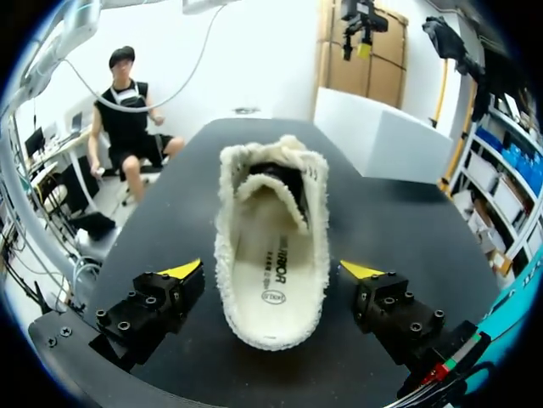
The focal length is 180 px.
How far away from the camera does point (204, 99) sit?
1280 mm

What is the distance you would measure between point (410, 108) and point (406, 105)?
0.133 feet

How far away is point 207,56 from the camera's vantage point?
40.97 inches

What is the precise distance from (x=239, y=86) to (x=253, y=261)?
4.865 ft

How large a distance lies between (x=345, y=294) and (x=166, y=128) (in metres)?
1.841

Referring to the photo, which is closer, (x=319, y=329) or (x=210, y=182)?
(x=319, y=329)

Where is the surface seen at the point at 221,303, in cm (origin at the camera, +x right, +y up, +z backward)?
(-4.3, -8.9, -13.4)

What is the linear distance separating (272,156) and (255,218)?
0.072 metres

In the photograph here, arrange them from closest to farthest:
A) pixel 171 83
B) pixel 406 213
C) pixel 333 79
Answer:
pixel 406 213, pixel 333 79, pixel 171 83

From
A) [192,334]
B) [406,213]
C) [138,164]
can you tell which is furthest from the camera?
[138,164]

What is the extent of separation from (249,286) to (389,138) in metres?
0.330

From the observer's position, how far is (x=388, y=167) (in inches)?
12.18

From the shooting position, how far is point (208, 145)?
0.396m

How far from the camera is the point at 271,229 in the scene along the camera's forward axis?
0.170 m

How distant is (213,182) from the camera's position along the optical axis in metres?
0.277

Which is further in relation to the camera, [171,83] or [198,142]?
[171,83]

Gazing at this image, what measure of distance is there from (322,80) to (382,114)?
3.678 ft

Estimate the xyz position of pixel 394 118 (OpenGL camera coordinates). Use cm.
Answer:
(22.0, 14.6, -24.1)

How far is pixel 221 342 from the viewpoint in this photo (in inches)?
4.16

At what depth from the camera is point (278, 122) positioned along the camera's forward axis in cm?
57.8

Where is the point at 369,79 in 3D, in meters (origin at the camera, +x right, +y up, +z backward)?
(0.773, 0.950, -1.016)

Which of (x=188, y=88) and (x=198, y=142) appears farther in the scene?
(x=188, y=88)

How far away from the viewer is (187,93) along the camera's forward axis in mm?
1233
